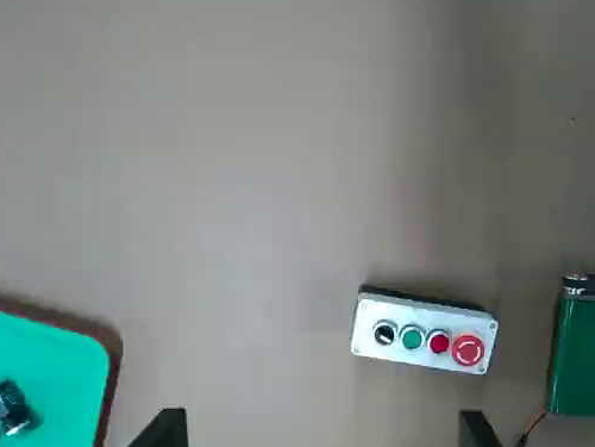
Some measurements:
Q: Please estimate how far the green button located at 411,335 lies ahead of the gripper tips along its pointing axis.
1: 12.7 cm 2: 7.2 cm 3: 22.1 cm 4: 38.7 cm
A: 4
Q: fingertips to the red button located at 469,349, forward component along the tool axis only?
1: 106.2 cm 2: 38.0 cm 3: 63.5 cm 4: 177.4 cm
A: 2
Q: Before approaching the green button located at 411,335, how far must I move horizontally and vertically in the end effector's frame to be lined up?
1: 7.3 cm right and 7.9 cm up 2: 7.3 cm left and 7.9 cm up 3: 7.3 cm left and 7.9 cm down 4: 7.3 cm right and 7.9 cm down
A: 4
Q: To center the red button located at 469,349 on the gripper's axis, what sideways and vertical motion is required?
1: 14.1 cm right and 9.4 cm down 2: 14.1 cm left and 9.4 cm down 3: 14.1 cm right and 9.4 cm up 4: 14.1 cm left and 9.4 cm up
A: 1
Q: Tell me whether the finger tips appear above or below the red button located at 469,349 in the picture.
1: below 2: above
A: 1
